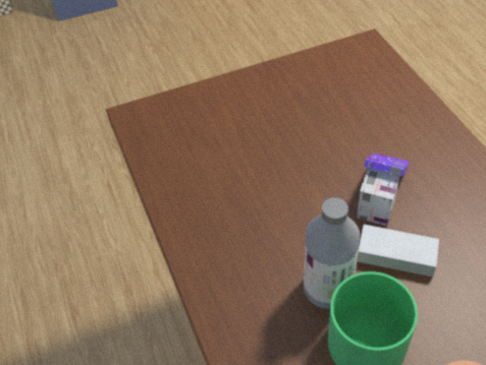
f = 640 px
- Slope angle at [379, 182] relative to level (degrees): 0
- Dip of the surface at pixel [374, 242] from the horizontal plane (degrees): 0
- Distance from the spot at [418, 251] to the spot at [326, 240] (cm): 18.5
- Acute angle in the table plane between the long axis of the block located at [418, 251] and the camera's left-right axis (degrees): 16
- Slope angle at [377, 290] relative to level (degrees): 90
